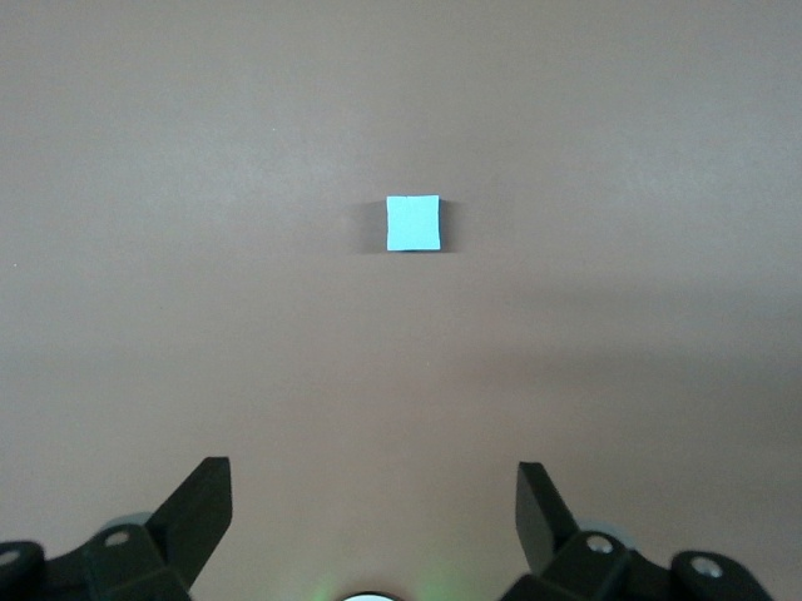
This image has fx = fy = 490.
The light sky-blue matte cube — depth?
Roughly 54.4 cm from the viewpoint.
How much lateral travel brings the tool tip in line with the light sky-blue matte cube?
2.0 cm right to line up with the light sky-blue matte cube.
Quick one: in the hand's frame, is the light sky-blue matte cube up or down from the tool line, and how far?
Estimate: 12.9 cm up.
